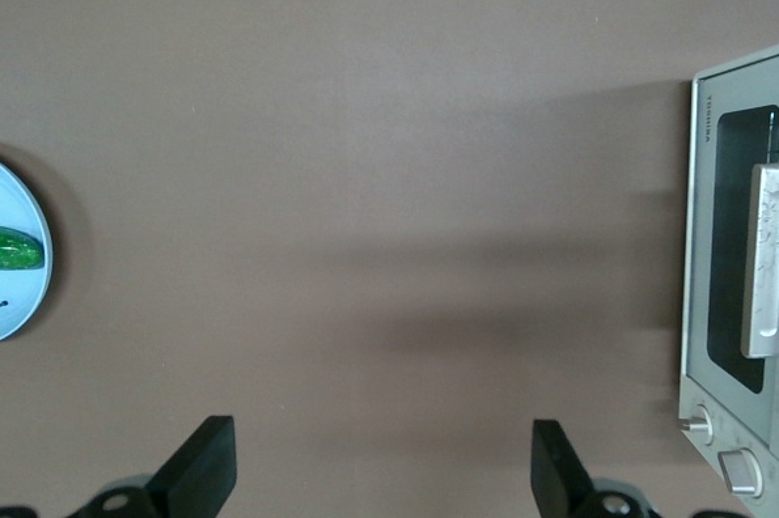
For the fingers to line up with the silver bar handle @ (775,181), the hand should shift 9.5 inches right.
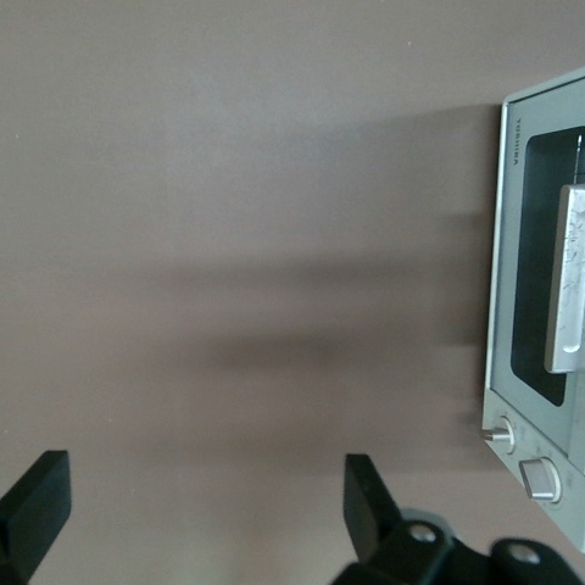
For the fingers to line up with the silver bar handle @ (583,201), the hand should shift 9.3 inches right.
